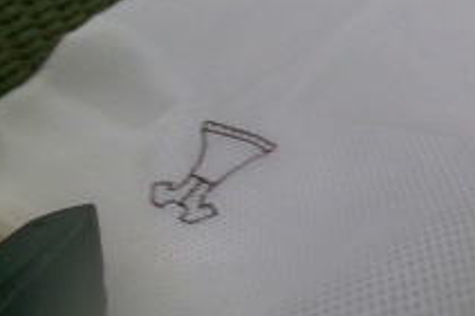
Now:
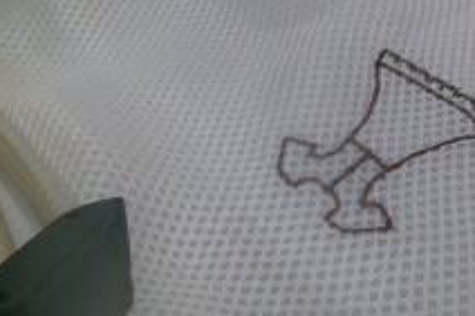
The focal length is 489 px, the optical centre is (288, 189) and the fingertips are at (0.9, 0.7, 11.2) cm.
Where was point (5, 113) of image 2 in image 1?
out of view
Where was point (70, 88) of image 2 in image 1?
[22, 188]
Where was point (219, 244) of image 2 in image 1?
[122, 247]
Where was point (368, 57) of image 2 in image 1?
[197, 127]
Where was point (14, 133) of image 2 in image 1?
out of view
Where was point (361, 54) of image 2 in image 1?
[193, 127]
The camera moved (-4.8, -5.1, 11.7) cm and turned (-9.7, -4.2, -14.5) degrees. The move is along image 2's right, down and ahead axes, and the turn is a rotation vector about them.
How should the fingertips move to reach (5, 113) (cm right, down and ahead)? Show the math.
Same point in image 1: out of view, so can't triangulate
Depth by eye ~ 17.3 cm
Right of the camera = (x - centre x) * depth / focal length = (5 - 288) * 17.3 / 489 = -10.0 cm
Down from the camera = (y - centre y) * depth / focal length = (113 - 189) * 17.3 / 489 = -2.7 cm
Offset = (right, down, depth) - fingertips = (-10.0, -2.7, 17.3) - (0.9, 0.7, 11.2) = (-10.9, -3.4, 6.1) cm
Would the fingertips close on that exact spot? no
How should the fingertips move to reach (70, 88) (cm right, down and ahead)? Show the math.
Same point in image 1: (22, 188)
Lens distortion: small
Corrected for the turn = (22, 188) rotated by (9.7, 4.2, 14.5) degrees = (79, 45)
Disparity in y = 45 - 88 = -43 px
Pixels from centre = 45 - 189 = -144 px
Depth = (focal length * move down - pixels from centre * move ahead) / disparity = (489 * (-5.1) - (-144) * 11.7) / (-43) = (-2493.9 - (-1684.8)) / (-43) = -809.1 / (-43) = 18.8 cm
Right of the camera = (x - centre x) * depth / focal length = (70 - 288) * 18.8 / 489 = -8.4 cm
Down from the camera = (y - centre y) * depth / focal length = (88 - 189) * 18.8 / 489 = -3.9 cm
Offset = (right, down, depth) - fingertips = (-8.4, -3.9, 18.8) - (0.9, 0.7, 11.2) = (-9.3, -4.6, 7.6) cm
Would the fingertips close on that exact spot? no
